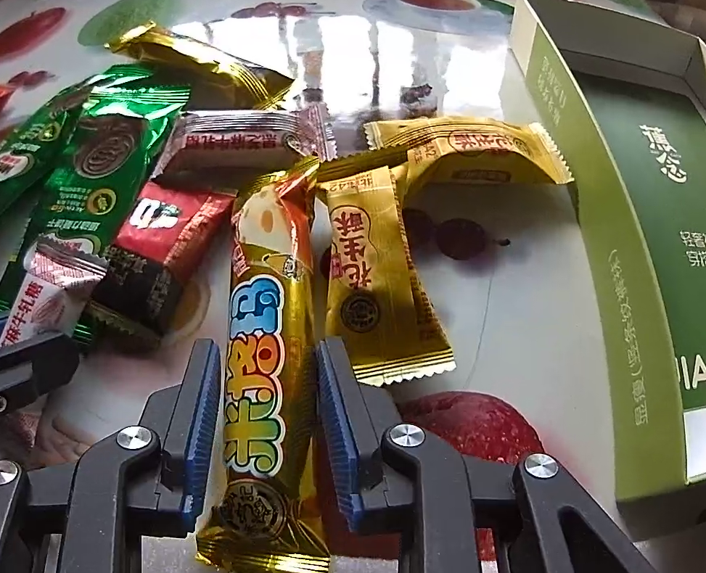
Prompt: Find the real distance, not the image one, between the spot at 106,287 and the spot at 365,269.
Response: 84 mm

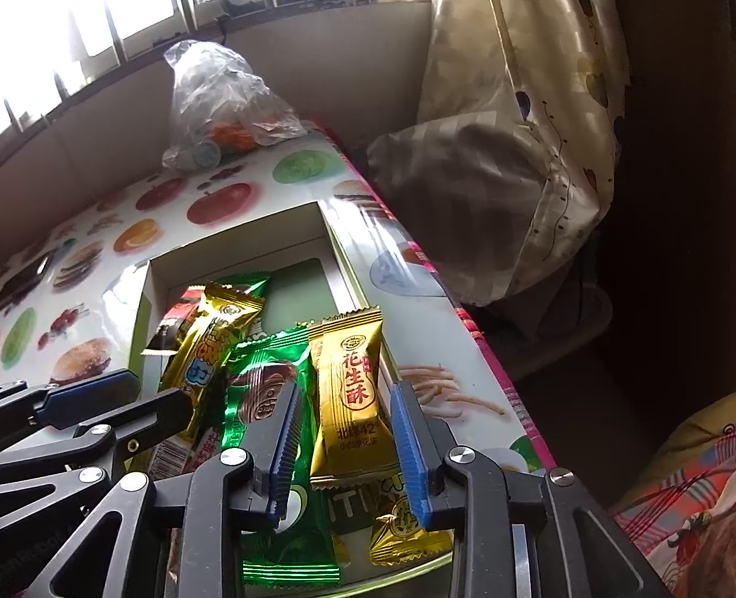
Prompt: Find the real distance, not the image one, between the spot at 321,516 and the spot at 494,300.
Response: 436 mm

